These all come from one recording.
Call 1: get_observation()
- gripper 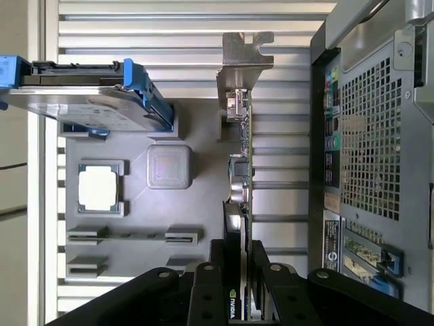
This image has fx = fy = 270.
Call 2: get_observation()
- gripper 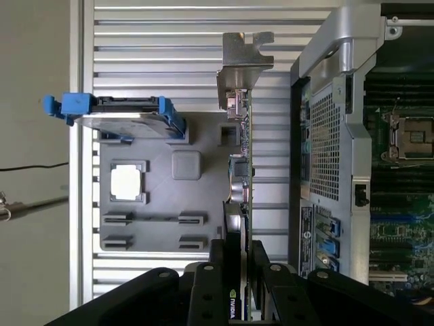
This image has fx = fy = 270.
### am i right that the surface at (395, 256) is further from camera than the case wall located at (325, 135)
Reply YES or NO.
YES

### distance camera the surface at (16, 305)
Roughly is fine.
125 centimeters

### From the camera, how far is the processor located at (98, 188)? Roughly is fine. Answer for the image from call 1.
30 centimeters

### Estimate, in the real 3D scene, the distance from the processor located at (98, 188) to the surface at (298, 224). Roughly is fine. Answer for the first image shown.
23 centimeters

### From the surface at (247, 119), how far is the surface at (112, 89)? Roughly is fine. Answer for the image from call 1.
9 centimeters

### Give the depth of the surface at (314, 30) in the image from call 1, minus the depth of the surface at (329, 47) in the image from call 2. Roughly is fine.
6 centimeters

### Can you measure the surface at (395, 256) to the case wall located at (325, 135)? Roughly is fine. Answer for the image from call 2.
23 centimeters

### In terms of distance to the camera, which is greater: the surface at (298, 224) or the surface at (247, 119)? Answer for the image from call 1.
The surface at (298, 224)

